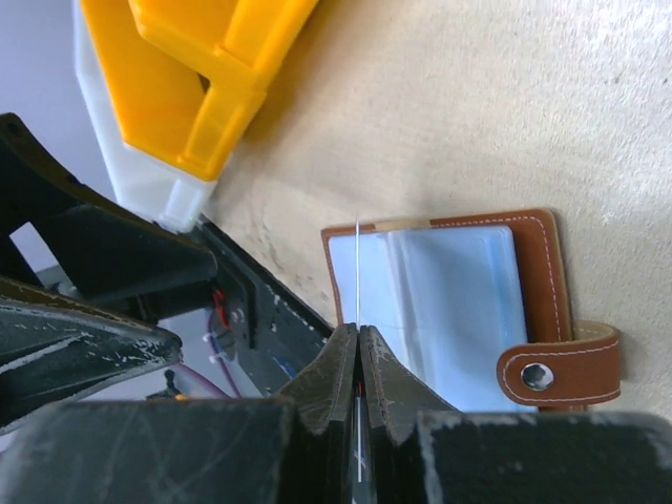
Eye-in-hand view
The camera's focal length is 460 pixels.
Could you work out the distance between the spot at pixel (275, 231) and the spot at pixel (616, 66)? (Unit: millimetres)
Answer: 259
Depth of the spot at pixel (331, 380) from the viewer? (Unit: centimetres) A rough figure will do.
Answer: 9
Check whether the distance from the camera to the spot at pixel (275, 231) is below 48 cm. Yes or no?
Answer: Yes.
